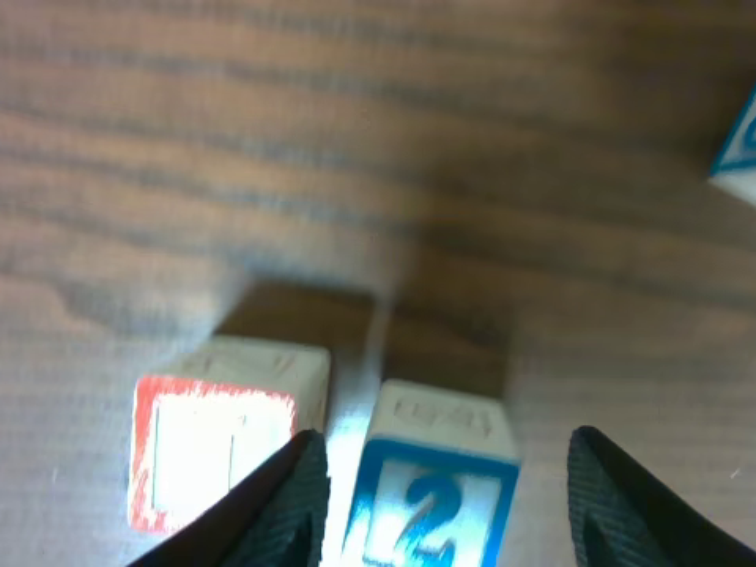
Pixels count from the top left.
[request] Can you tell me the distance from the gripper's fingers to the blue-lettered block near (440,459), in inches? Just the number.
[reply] 0.1
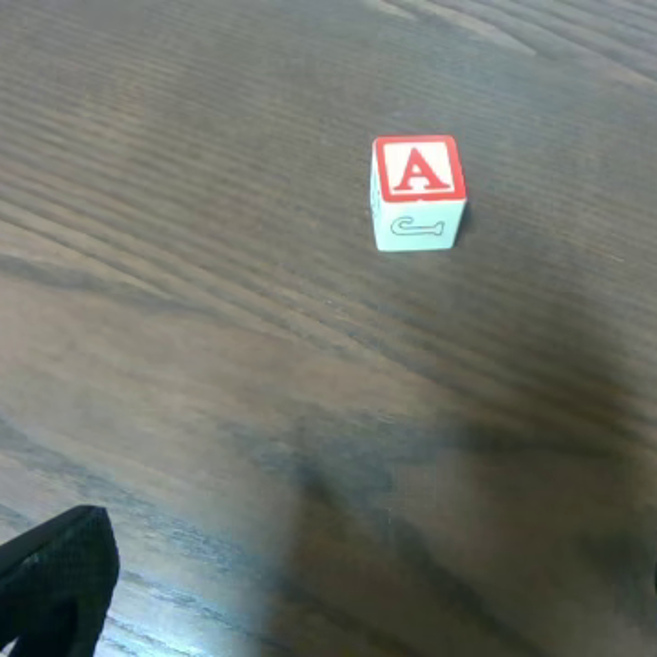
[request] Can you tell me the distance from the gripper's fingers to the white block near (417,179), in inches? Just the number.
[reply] 5.5
